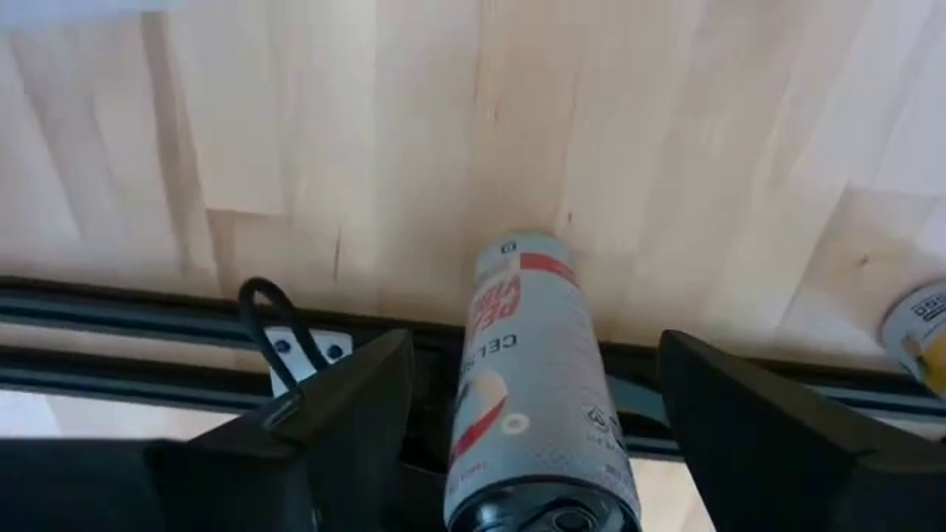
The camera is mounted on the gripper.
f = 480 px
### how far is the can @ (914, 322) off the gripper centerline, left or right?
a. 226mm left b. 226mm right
b

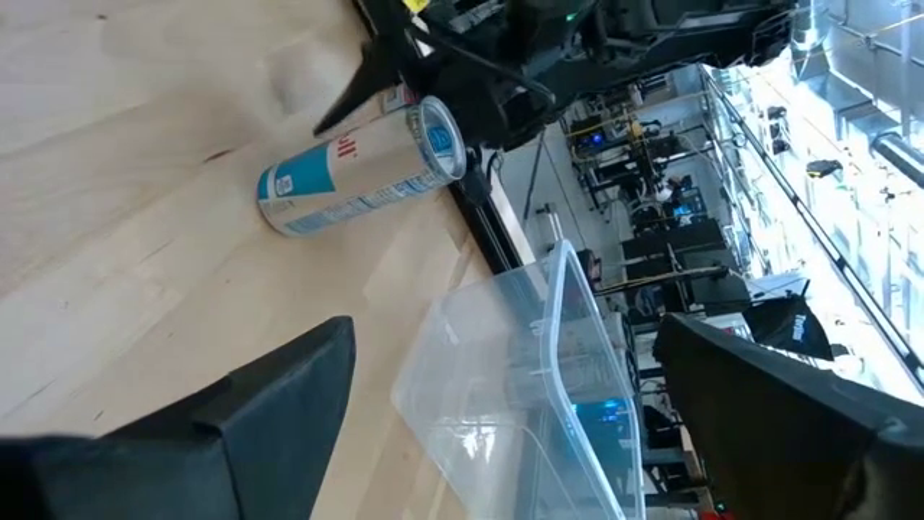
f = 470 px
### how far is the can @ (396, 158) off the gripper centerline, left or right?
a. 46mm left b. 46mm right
a

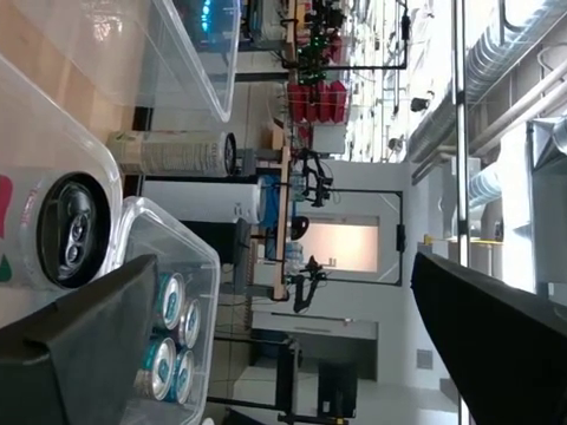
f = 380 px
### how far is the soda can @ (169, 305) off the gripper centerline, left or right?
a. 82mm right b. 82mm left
b

